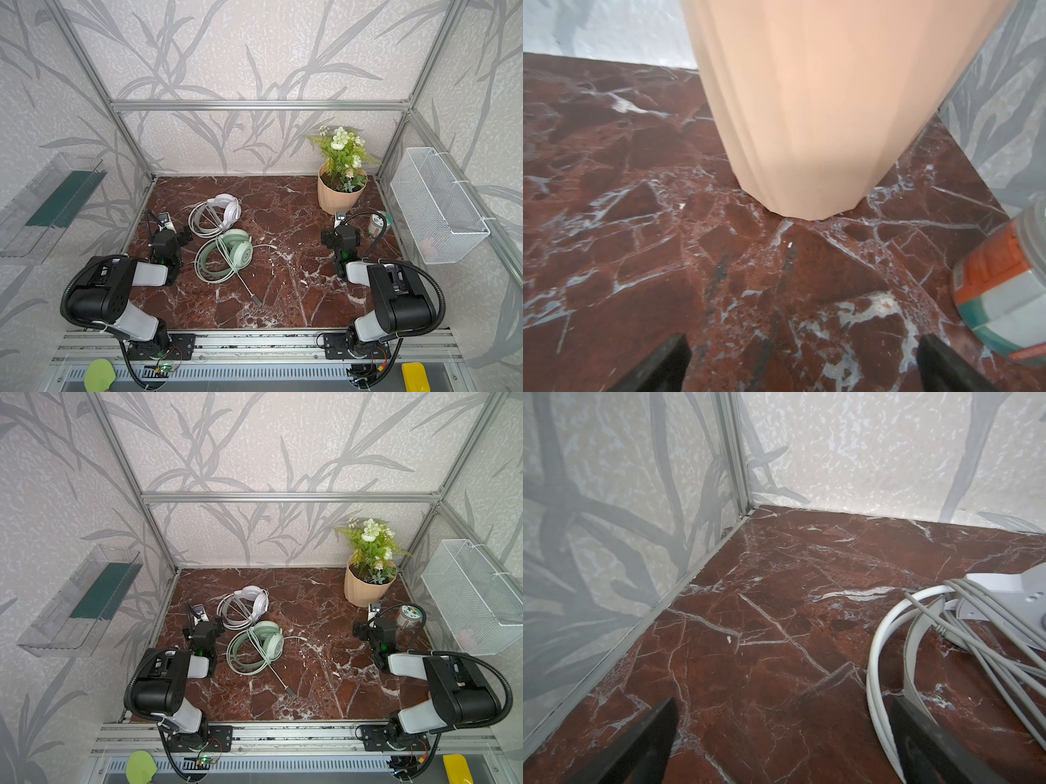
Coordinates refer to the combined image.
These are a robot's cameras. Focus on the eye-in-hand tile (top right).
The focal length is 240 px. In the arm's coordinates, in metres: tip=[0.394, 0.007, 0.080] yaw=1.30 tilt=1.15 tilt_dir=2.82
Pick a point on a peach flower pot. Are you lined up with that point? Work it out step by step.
Peach flower pot: at (817, 108)
Spot straight below the gripper: (783, 371)
Offset right in the image ~ 0.006 m
Offset up in the image ~ 0.092 m
Image right, in the arm's axes = (cos(yaw), sin(yaw)) = (cos(1.30), sin(1.30)) = (0.267, 0.964)
Image up, in the arm's axes = (-sin(yaw), cos(yaw)) = (-0.964, 0.267)
Move = offset right * image right + offset up * image up = 0.006 * (0.267, 0.964) + 0.092 * (-0.964, 0.267) = (-0.087, 0.030) m
Goal = tip + move = (0.394, 0.007) + (-0.087, 0.030) = (0.307, 0.037) m
Distance to move = sqrt((-0.087)**2 + 0.030**2) = 0.092 m
Lined up (within 0.02 m)? 0.092 >= 0.02, so no
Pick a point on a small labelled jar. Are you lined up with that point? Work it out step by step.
Small labelled jar: at (1038, 289)
Spot straight below the gripper: (783, 371)
Offset right in the image ~ 0.141 m
Offset up in the image ~ 0.031 m
Image right, in the arm's axes = (cos(yaw), sin(yaw)) = (cos(1.30), sin(1.30)) = (0.267, 0.964)
Image up, in the arm's axes = (-sin(yaw), cos(yaw)) = (-0.964, 0.267)
Move = offset right * image right + offset up * image up = 0.141 * (0.267, 0.964) + 0.031 * (-0.964, 0.267) = (0.008, 0.144) m
Goal = tip + move = (0.394, 0.007) + (0.008, 0.144) = (0.402, 0.151) m
Distance to move = sqrt(0.008**2 + 0.144**2) = 0.144 m
Lined up (within 0.02 m)? 0.144 >= 0.02, so no
